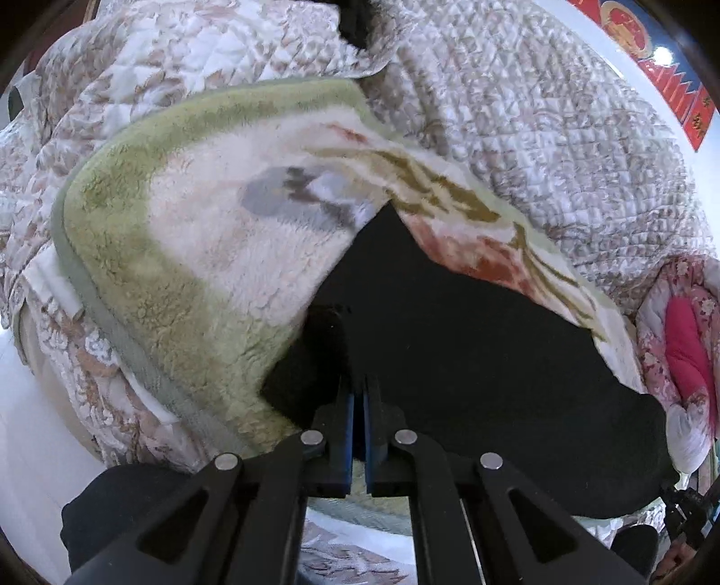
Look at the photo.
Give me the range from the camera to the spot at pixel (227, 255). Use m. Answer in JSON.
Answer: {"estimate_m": 0.131}
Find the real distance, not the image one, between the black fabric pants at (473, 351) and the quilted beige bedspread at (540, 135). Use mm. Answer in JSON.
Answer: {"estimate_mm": 475}
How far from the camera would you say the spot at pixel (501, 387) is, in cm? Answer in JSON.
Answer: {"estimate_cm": 16.7}
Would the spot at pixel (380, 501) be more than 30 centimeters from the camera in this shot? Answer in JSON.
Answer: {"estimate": false}
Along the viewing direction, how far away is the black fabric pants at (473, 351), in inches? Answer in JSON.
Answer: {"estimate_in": 6.8}
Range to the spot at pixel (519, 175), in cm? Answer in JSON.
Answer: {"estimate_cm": 39.8}
